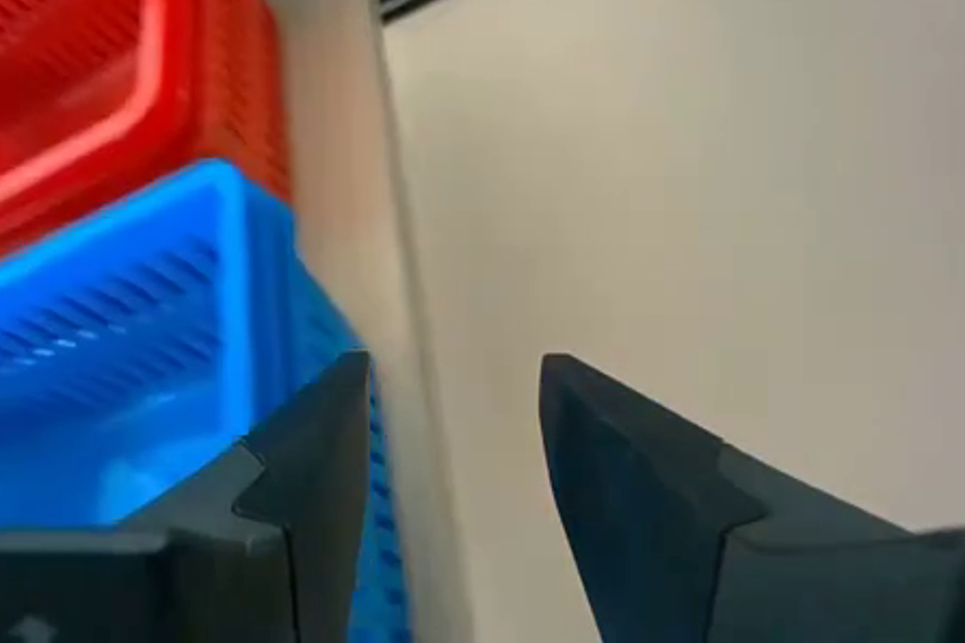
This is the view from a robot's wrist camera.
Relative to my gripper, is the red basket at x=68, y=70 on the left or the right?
left
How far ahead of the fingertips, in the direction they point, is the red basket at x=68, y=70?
16.6 centimetres
